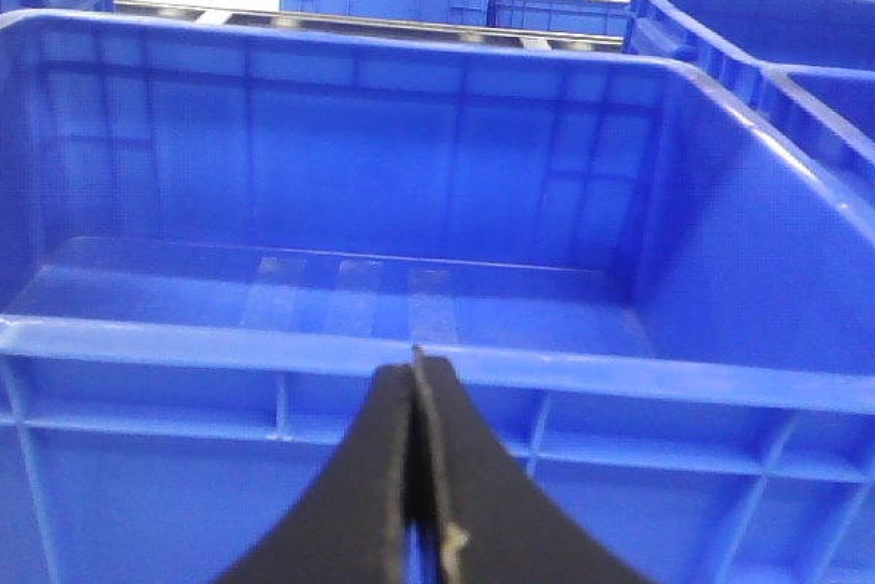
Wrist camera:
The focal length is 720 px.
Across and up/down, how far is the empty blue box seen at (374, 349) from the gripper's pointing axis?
Left 0.9 centimeters, down 2.4 centimeters.
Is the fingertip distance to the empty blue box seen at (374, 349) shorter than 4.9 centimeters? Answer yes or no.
No.
